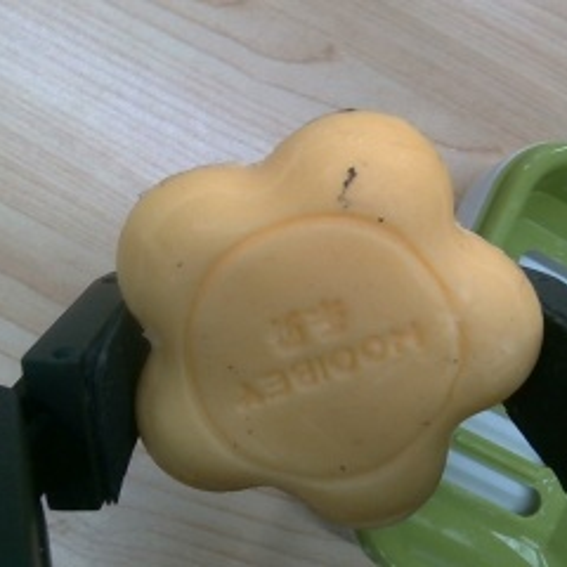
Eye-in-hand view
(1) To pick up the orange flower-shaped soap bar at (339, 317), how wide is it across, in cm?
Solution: 5.7 cm
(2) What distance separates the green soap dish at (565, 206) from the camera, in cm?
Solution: 16.3 cm
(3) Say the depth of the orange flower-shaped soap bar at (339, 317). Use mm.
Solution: 64 mm
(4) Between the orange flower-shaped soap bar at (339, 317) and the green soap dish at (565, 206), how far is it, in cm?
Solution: 13.2 cm
